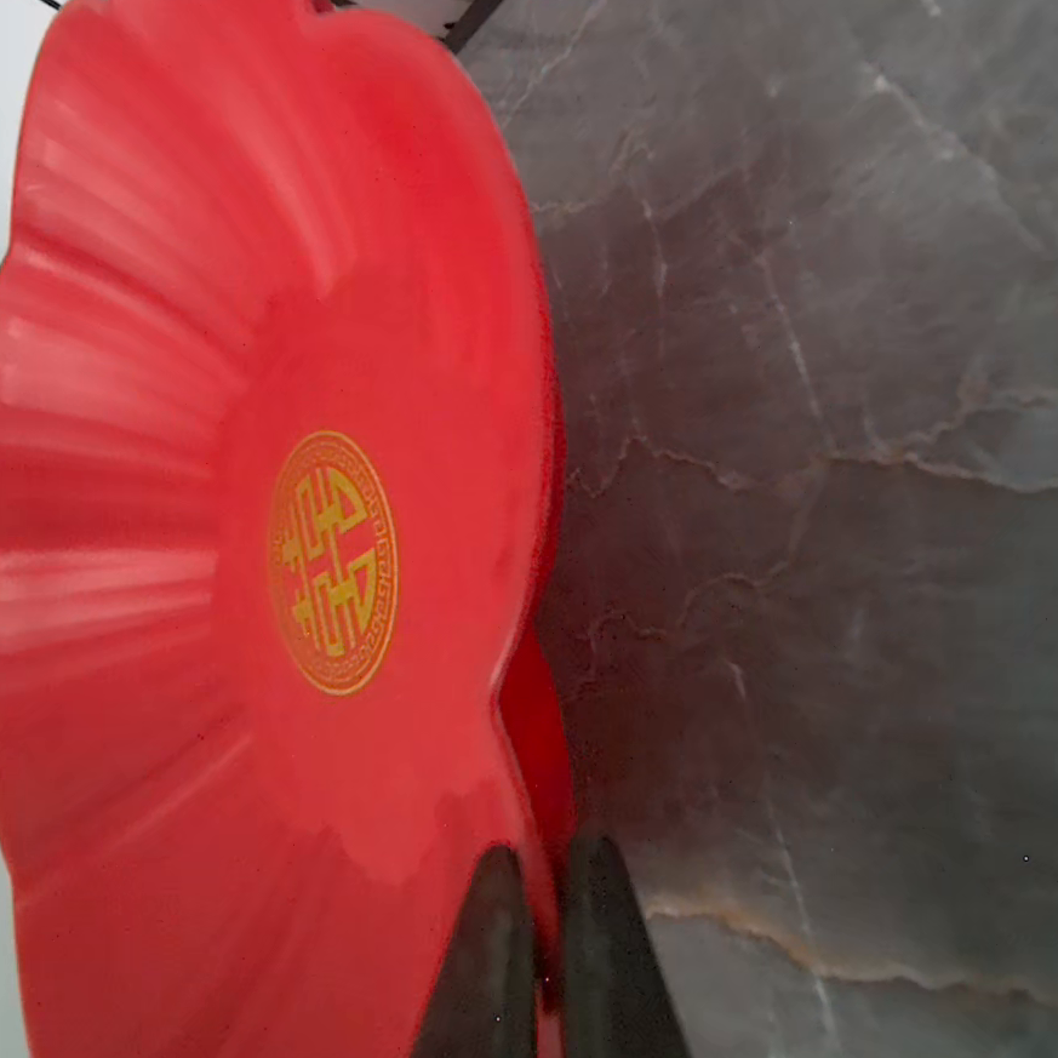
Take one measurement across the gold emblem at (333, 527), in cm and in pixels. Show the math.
Actual size: about 5.8 cm
Opposite edges: (333, 432), (333, 693)
Size in pixels = 693 - 432 = 261 px
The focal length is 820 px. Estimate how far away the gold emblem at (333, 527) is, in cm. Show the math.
Distance from the camera = focal length * actual size / size in pixels = 820 * 5.8 / 261 = 18.2 cm
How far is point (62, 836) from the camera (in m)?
0.224
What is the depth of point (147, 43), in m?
0.162
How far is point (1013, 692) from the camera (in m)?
0.087
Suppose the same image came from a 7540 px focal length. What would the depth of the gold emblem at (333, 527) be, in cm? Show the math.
Distance from the camera = focal length * actual size / size in pixels = 7540 * 5.8 / 261 = 167.6 cm
